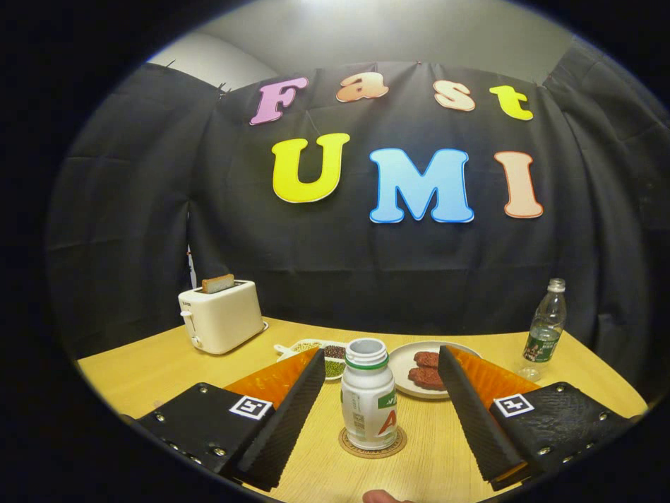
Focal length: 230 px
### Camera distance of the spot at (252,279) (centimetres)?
93.6 centimetres

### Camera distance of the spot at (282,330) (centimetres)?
64.4 centimetres

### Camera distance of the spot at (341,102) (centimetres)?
80.9 centimetres

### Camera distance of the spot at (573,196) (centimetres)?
48.2 centimetres

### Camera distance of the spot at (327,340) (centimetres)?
55.5 centimetres

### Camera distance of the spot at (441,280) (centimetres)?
70.8 centimetres

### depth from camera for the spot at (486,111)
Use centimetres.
62.5 centimetres

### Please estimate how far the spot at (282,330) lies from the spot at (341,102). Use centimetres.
102.6 centimetres

